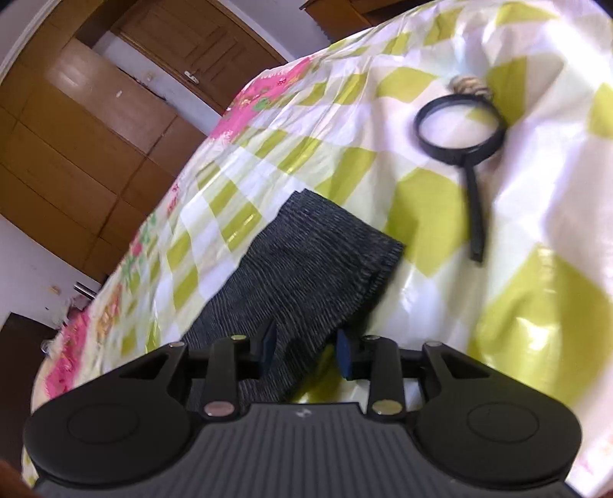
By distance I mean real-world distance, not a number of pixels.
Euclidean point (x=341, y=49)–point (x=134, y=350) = 68cm.
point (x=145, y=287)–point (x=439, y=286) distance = 56cm.
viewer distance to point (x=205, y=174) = 54cm.
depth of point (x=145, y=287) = 52cm.
